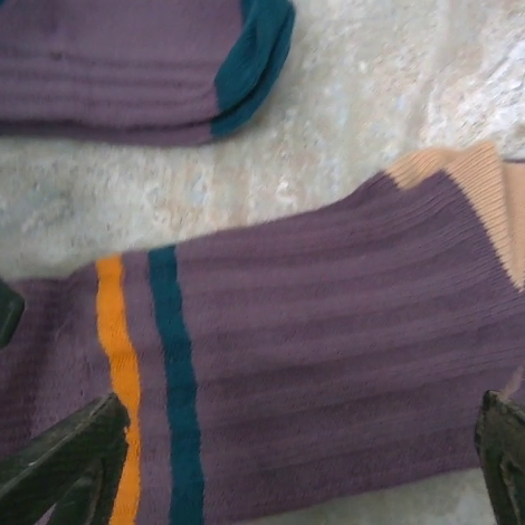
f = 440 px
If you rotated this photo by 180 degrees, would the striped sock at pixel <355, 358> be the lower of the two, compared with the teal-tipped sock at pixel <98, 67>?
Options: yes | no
no

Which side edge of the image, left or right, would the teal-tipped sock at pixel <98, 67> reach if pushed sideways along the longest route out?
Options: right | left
right

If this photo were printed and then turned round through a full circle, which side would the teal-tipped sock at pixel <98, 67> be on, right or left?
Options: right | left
left

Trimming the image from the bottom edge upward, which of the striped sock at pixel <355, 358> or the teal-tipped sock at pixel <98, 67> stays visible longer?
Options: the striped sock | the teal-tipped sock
the teal-tipped sock

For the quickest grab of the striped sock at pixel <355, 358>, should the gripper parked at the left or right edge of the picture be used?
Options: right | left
right

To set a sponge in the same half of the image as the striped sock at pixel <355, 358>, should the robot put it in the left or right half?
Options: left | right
right

